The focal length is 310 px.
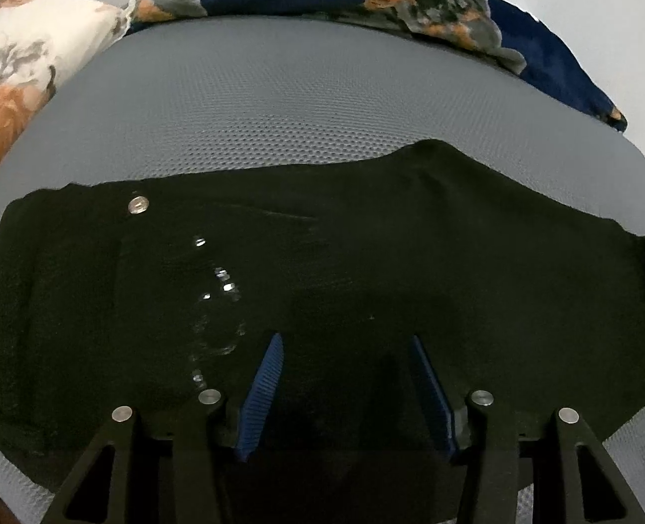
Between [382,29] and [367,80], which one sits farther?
[382,29]

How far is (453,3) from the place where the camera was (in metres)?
0.317

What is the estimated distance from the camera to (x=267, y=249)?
18.2cm

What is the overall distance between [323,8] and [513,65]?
31.5 cm

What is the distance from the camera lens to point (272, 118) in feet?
0.861

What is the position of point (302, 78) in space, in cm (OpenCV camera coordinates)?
(-2.5, -20.1, 30.0)

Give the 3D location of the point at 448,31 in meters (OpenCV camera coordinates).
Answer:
(0.186, -0.351, 0.348)

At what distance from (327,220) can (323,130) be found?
0.372 feet

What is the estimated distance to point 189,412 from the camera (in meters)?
0.079

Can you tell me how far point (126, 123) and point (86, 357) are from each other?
233 millimetres

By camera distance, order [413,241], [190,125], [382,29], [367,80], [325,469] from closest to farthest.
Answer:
[325,469] → [413,241] → [190,125] → [367,80] → [382,29]

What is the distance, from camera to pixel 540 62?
0.347 metres

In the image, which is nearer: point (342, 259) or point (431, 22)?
point (342, 259)

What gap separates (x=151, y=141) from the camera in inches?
9.30

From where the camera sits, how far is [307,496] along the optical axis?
110 millimetres

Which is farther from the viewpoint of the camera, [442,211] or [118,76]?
[118,76]

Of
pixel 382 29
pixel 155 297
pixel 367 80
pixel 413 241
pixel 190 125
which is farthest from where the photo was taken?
pixel 382 29

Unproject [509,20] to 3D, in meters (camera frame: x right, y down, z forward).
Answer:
(0.297, -0.394, 0.320)

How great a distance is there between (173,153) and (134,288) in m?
0.131

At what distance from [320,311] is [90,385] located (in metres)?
0.133

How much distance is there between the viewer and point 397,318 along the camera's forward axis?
0.168 metres

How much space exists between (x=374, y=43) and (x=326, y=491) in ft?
1.643

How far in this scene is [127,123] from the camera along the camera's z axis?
0.803 ft
